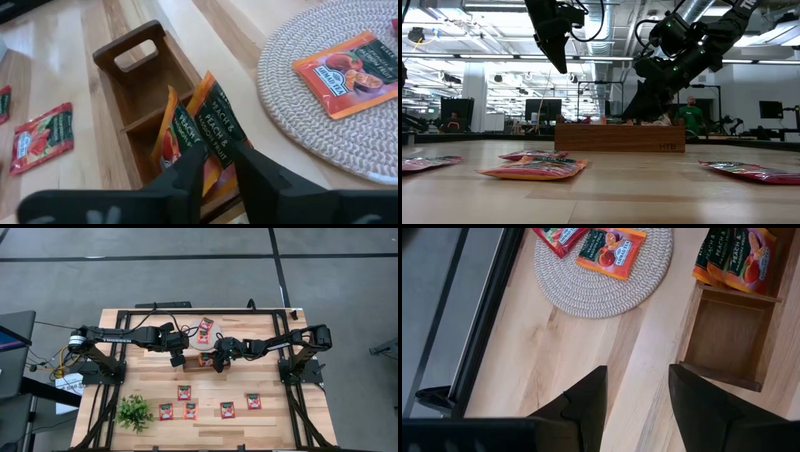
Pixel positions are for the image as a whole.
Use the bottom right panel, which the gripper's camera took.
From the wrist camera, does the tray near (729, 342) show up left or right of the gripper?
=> right
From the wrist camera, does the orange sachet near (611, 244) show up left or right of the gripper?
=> left
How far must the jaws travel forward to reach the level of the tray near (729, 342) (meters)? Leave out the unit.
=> 0.130
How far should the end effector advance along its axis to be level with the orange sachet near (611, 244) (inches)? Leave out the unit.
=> 8.4
